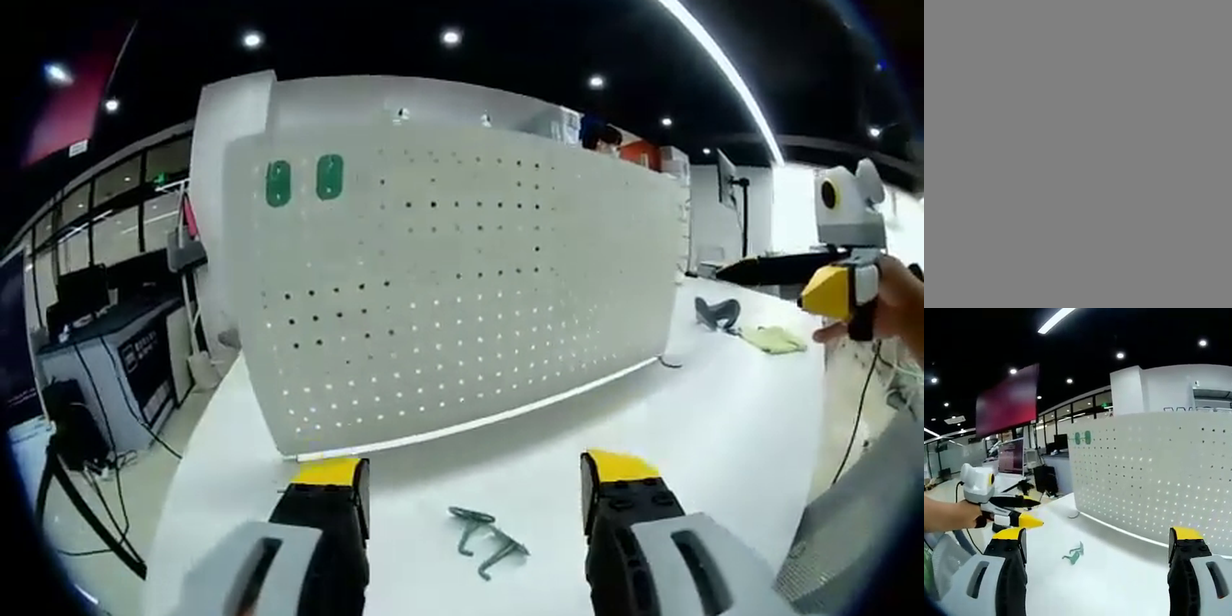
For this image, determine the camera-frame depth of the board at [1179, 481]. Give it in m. 0.242 meters.
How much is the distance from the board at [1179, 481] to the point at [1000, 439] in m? 5.288 meters.
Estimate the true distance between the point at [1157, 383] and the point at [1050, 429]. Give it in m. 4.291 meters.
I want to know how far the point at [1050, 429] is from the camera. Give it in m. 5.374 meters.
